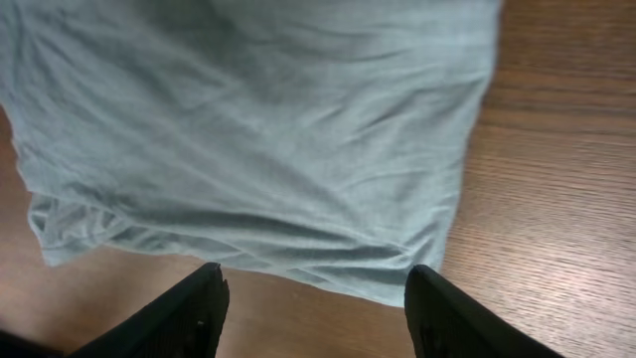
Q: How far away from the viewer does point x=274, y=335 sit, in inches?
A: Approx. 10.5 inches.
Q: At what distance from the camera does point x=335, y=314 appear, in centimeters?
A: Approx. 24.3 centimeters.
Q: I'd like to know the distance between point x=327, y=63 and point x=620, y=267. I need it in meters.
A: Approx. 0.198 meters.
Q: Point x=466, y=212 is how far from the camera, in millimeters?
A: Approx. 193 millimeters.
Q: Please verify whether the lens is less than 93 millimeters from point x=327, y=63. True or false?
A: False.
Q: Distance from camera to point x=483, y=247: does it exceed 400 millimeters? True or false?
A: False.
